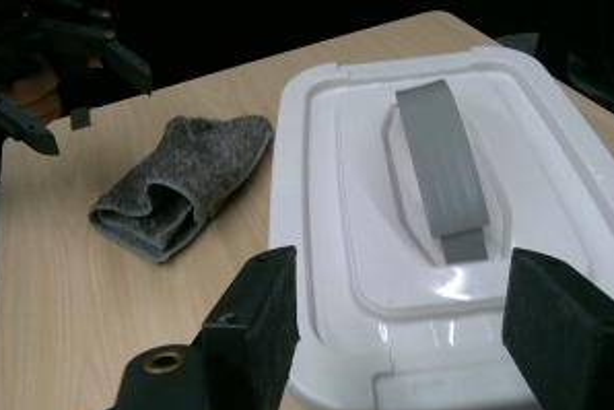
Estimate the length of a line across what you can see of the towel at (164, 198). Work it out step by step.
Real size ≈ 16.6 cm
Endpoints: (122, 244), (238, 118)
Size in the image = sqrt((238 - 122)^2 + (244 - 118)^2) = 171 px
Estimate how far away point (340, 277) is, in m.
0.19
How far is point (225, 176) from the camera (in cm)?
38.4
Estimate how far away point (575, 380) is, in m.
0.07
